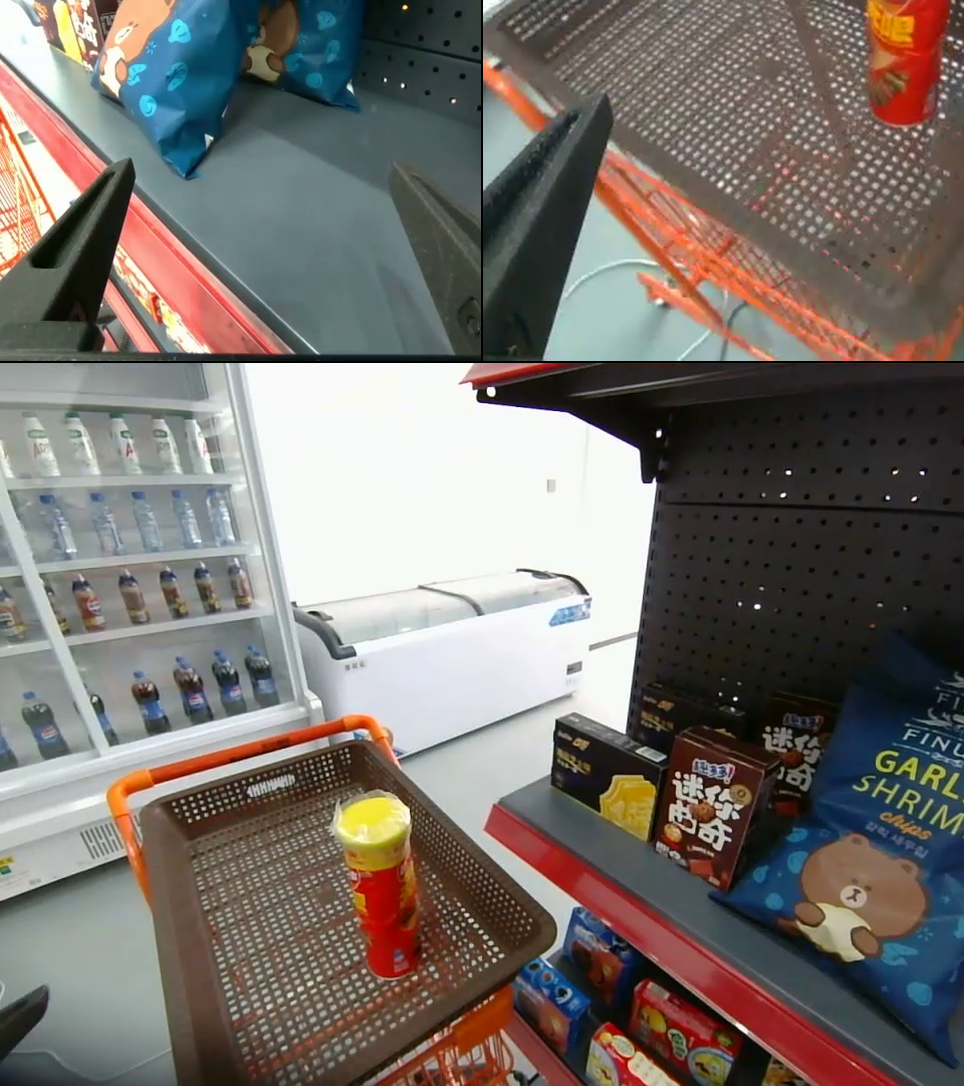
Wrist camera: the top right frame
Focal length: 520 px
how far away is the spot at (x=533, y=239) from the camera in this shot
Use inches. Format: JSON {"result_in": 3.6}
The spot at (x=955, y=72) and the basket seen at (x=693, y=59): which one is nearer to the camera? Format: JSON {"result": "spot at (x=955, y=72)"}
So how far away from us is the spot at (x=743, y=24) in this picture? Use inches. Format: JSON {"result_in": 22.4}
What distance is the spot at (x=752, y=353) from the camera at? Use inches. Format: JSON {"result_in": 39.2}
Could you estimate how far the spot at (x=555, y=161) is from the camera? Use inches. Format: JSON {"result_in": 4.0}
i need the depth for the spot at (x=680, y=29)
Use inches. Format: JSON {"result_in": 23.1}
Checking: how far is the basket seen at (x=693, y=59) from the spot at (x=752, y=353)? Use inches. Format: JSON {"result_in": 25.0}
